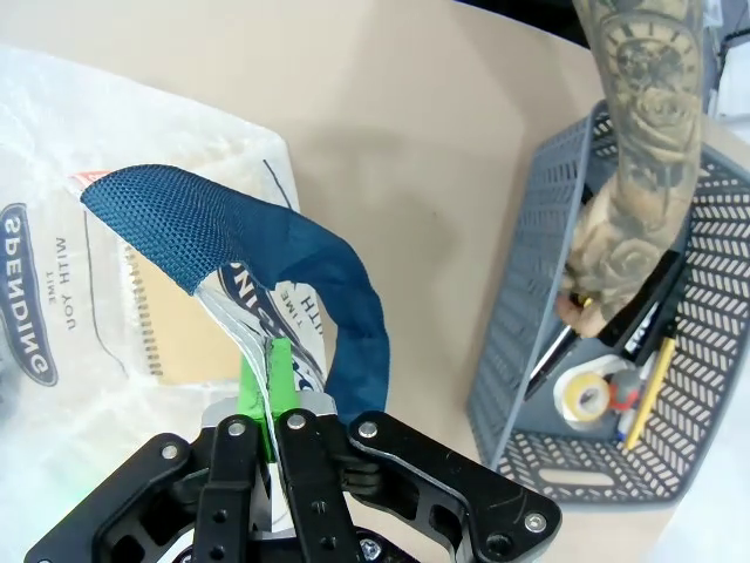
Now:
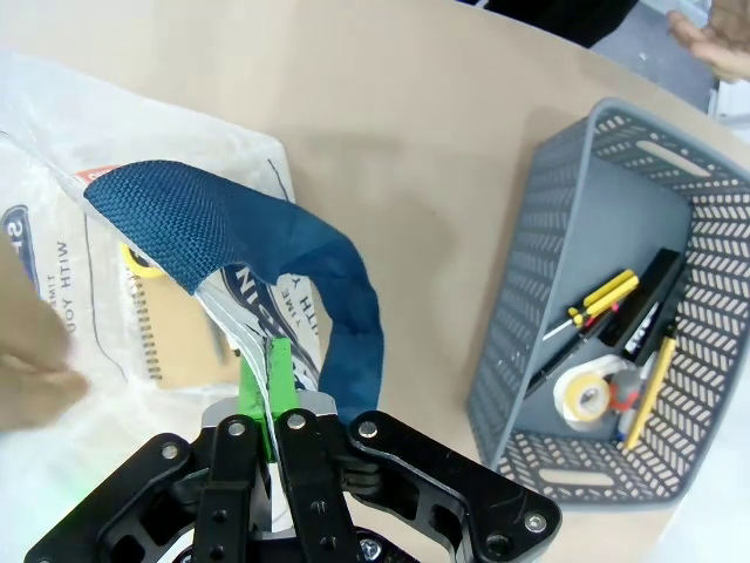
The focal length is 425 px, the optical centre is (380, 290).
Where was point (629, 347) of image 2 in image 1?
[629, 347]
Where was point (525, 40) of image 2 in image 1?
[525, 41]
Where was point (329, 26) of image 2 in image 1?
[330, 27]
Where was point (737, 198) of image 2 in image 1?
[737, 198]
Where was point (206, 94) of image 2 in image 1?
[208, 95]
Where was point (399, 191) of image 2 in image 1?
[399, 192]
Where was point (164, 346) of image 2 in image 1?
[165, 342]
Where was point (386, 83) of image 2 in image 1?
[386, 84]
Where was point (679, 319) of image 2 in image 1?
[678, 319]
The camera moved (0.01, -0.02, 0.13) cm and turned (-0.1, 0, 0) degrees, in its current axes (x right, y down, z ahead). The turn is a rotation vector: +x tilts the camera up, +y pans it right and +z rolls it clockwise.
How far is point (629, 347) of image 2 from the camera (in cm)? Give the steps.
Same point in image 1: (629, 347)
Lens distortion: too large to triangulate
Depth ~ 32.0 cm
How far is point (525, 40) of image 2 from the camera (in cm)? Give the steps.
Same point in image 1: (525, 41)
Lens distortion: too large to triangulate
Depth ~ 27.6 cm
